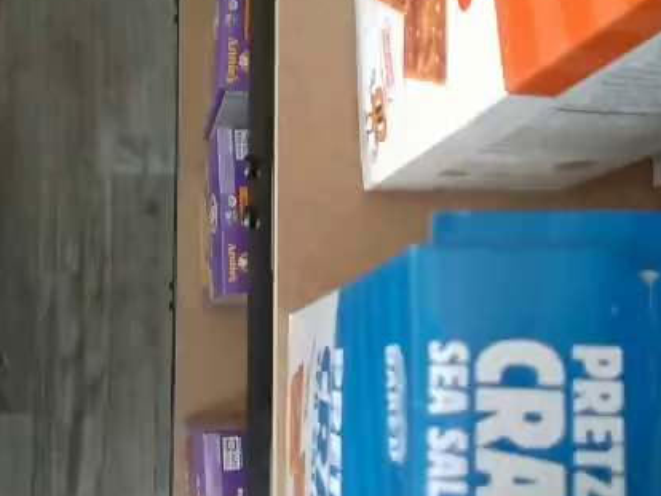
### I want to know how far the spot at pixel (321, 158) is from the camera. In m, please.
Its depth is about 0.336 m.

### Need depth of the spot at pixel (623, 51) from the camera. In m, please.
Somewhere near 0.181 m.

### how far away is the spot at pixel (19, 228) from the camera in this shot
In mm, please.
The spot at pixel (19, 228) sits about 1030 mm away.

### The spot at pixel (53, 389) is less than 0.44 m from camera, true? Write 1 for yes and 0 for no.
0

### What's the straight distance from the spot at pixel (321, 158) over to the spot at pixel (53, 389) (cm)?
roughly 76.0 cm

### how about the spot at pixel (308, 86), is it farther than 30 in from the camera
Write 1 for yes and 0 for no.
0

